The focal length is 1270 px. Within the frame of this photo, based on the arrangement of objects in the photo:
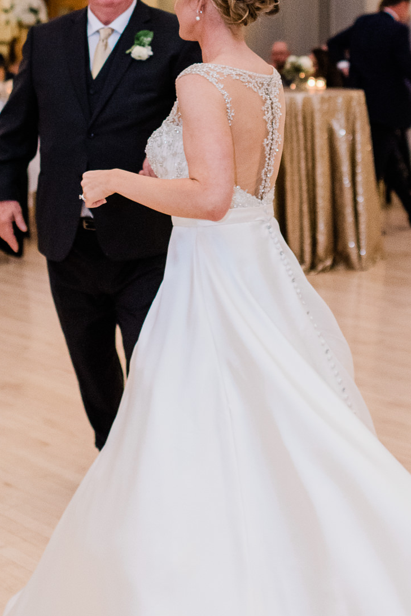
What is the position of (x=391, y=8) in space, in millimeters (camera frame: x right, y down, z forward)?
(1202, -1927, 8100)

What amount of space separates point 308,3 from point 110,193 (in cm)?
1001

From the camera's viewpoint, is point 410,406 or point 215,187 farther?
point 410,406

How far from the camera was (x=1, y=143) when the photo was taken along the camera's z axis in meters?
3.21

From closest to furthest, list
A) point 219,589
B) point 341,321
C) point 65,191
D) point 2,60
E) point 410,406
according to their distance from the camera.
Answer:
point 219,589, point 65,191, point 410,406, point 341,321, point 2,60

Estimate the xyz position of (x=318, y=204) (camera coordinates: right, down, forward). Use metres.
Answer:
(0.61, -0.56, 6.82)

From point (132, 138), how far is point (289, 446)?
1146 millimetres

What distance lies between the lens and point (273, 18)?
39.8 feet

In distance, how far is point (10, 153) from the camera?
322 centimetres

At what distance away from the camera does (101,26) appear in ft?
10.4

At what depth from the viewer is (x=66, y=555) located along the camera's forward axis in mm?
2397

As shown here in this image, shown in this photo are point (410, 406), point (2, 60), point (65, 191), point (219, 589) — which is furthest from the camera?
point (2, 60)

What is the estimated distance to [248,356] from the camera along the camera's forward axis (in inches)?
90.5

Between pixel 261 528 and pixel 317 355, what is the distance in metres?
0.37

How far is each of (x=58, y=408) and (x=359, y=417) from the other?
7.08 ft

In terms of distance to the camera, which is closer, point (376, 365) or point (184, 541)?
point (184, 541)

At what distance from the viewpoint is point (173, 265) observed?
2.44 m

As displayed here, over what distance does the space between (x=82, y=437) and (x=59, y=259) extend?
1092 mm

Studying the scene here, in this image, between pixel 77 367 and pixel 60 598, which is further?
pixel 77 367

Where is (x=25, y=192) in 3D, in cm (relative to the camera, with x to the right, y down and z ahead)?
(-47, -30, 329)

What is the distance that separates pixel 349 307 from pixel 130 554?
12.6ft

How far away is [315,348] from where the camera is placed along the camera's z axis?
2419 mm

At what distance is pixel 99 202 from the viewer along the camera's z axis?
235 centimetres
